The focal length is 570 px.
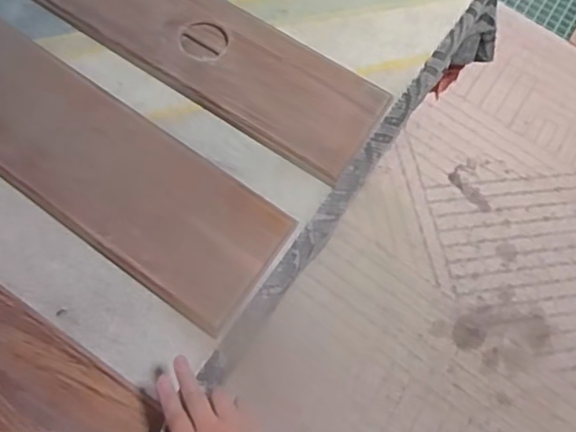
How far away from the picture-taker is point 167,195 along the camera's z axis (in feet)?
2.33

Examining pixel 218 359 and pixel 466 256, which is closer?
pixel 218 359

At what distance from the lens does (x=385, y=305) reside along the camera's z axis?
4.881ft

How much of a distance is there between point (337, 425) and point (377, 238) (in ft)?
1.58

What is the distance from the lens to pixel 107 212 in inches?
27.02

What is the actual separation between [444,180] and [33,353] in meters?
1.29

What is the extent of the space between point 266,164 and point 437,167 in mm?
1006

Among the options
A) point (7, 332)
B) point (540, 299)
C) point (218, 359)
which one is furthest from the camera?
point (540, 299)

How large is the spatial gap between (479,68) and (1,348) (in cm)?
162.9

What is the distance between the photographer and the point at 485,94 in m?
1.79

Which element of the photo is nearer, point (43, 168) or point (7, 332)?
point (7, 332)

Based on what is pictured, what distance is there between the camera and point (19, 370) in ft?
1.98

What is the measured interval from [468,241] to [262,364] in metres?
0.67

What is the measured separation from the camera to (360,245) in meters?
1.52

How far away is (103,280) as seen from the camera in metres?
0.67

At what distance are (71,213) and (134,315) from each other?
0.15 m

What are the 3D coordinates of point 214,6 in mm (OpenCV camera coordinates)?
(-116, -327, 846)

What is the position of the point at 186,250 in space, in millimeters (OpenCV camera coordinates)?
(-128, 41, 701)

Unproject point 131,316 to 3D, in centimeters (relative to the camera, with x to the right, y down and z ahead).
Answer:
(-18.8, 11.7, 67.5)

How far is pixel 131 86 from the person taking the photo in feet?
2.57

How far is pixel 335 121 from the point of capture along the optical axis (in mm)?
801

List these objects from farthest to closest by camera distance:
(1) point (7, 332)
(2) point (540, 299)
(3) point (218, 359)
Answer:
(2) point (540, 299) > (3) point (218, 359) > (1) point (7, 332)

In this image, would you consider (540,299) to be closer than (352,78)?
No
